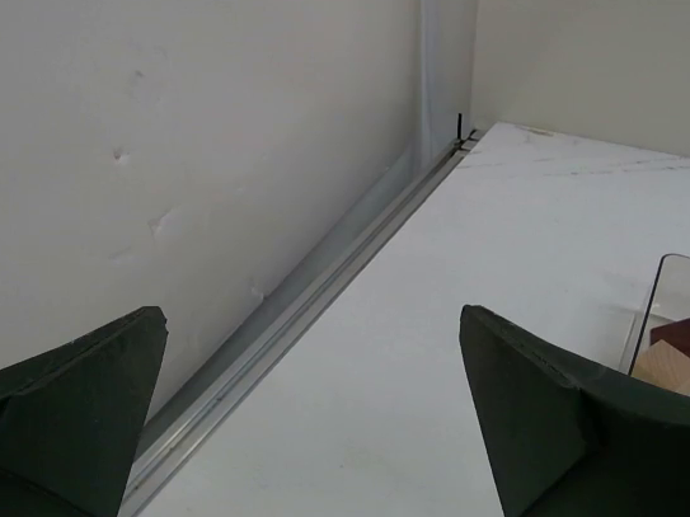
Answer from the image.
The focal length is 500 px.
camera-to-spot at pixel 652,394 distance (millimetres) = 80
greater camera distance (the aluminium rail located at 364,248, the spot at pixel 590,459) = aluminium rail located at 364,248
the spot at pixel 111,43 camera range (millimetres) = 283
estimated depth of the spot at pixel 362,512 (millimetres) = 285
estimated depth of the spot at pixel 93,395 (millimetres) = 105
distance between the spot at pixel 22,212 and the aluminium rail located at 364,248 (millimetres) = 290
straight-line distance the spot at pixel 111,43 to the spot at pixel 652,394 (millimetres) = 311
